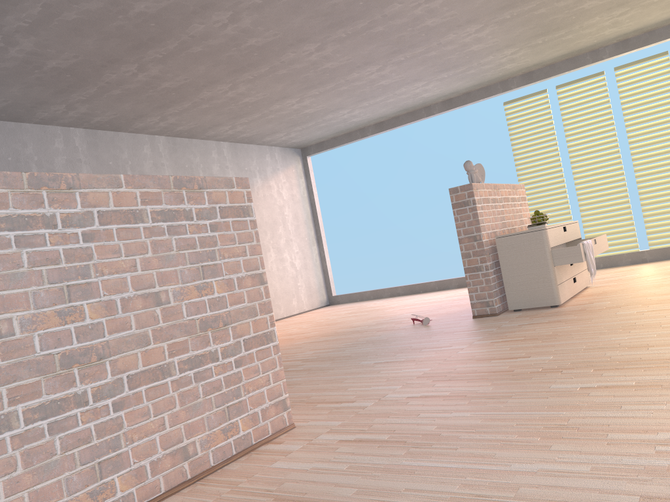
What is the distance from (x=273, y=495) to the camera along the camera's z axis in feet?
5.61

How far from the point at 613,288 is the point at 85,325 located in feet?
14.4

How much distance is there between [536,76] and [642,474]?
250 inches

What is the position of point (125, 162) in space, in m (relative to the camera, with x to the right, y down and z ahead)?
(-2.29, -0.97, 6.32)

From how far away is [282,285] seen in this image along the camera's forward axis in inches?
320

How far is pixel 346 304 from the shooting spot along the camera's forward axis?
8.47m

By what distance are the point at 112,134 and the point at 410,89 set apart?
339 centimetres

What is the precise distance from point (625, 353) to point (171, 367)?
196 centimetres

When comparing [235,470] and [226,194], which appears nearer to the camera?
[235,470]

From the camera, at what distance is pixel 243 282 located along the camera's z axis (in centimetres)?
229

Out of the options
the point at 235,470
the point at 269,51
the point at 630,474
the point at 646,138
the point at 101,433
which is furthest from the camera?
the point at 646,138

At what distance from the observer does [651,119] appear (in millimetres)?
6353

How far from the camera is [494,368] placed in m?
2.79

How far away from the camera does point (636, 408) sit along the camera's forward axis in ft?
6.15

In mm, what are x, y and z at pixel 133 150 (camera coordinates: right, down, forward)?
(-2238, -1121, 6432)

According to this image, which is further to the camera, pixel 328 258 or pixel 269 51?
pixel 328 258

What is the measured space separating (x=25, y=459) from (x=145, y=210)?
0.84m

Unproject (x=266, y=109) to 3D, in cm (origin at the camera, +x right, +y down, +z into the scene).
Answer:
(-77, -159, 651)

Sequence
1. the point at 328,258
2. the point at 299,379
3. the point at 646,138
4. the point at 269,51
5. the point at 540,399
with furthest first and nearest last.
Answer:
1. the point at 328,258
2. the point at 646,138
3. the point at 269,51
4. the point at 299,379
5. the point at 540,399

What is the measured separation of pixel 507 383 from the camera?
247cm

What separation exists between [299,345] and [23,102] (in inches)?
124

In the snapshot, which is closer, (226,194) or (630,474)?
(630,474)

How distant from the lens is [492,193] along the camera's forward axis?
16.0ft
